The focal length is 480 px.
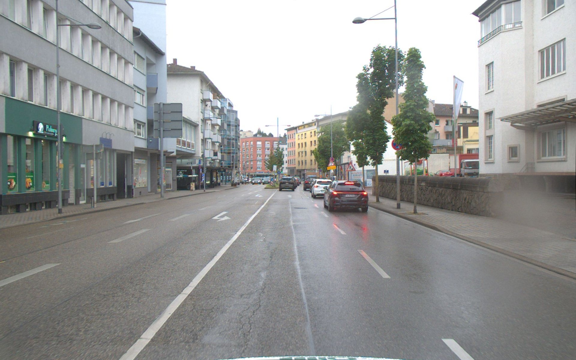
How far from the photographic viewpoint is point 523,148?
3606cm

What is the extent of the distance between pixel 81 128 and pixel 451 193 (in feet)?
71.3

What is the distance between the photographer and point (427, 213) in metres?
20.7

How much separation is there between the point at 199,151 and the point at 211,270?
63315mm

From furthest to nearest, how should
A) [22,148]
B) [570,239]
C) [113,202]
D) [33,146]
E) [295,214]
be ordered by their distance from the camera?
[113,202] → [33,146] → [22,148] → [295,214] → [570,239]

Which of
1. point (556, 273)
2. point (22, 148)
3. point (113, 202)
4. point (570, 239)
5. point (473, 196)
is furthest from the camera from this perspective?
point (113, 202)

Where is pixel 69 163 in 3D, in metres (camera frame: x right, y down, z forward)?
(-13.00, -0.73, 28.23)

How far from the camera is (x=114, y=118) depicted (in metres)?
35.6

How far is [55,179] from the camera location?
26462 millimetres

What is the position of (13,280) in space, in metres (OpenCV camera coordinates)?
(-4.35, 1.53, 7.54)

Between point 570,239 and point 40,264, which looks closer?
point 40,264

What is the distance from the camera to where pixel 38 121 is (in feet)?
80.1

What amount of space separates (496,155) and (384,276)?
33.5 meters

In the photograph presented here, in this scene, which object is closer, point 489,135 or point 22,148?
point 22,148

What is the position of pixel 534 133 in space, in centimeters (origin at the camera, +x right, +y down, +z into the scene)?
(1792, -305, 3589)

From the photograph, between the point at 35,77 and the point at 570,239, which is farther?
the point at 35,77

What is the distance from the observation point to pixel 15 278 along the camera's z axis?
7.66 metres

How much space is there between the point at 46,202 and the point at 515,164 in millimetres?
31851

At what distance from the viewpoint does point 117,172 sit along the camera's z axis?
3602cm

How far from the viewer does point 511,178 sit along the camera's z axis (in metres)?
36.6

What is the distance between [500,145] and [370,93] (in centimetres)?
1533

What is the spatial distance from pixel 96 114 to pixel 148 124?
14.8 meters

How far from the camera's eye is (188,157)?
70.1 m
